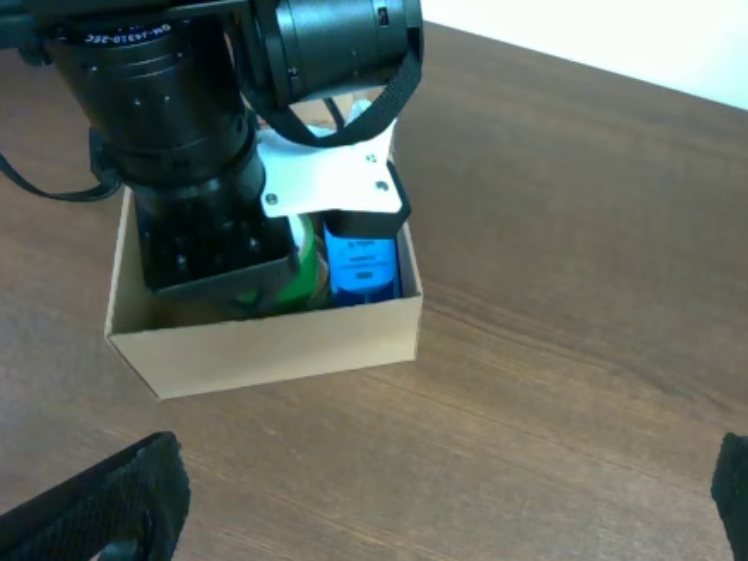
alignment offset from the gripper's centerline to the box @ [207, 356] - 166 mm to the left; 140 mm down
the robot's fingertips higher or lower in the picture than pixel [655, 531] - higher
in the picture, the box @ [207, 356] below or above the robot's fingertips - above
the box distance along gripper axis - 233 mm
